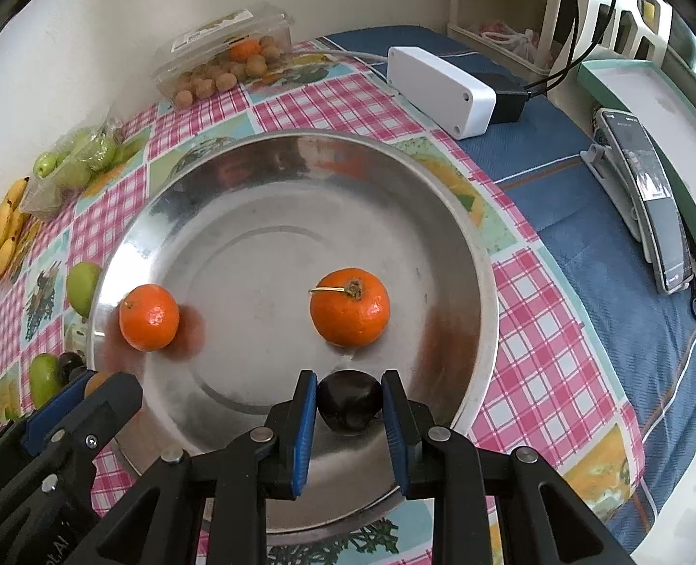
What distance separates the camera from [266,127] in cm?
23.5

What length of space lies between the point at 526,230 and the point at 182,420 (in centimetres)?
24.5

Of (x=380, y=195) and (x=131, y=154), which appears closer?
(x=380, y=195)

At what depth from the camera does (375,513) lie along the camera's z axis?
0.09 metres

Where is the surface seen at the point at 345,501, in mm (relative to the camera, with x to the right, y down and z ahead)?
(-1, 89, 96)

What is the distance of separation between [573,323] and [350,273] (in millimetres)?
138

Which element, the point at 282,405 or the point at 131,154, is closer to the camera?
the point at 282,405

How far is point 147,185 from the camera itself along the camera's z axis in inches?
8.88

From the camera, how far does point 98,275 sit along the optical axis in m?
0.16

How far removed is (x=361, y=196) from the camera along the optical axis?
0.18 m

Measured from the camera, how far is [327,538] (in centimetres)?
8.3

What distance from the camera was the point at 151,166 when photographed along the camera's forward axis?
0.24 m

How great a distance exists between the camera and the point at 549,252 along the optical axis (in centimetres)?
16.1

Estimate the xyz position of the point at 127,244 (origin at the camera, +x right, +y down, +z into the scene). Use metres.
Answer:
(-0.152, -0.029, 0.161)

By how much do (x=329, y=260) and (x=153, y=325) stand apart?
0.357ft

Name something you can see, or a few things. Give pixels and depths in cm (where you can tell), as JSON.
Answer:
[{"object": "green tray", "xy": [659, 118]}, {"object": "dark plum", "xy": [350, 401], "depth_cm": 10.8}, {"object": "phone", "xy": [645, 190]}]

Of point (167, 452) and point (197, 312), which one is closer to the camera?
point (167, 452)

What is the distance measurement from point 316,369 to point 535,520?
122mm
